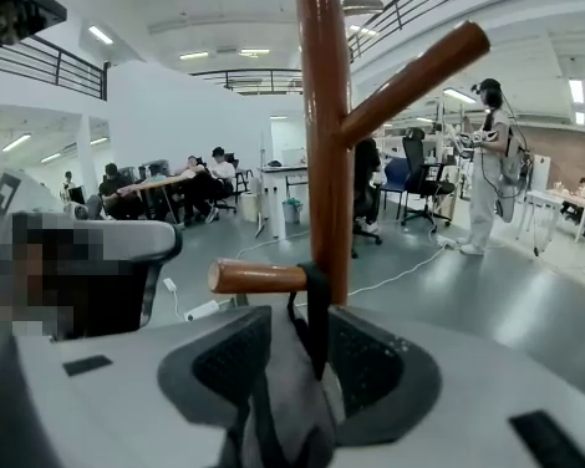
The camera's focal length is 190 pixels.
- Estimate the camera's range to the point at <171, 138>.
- 3381mm
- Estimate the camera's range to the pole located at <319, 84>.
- 91mm
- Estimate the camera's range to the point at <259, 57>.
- 5760mm
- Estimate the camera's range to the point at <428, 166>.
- 1691mm
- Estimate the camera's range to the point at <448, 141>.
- 2022mm
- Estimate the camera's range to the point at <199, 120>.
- 3439mm
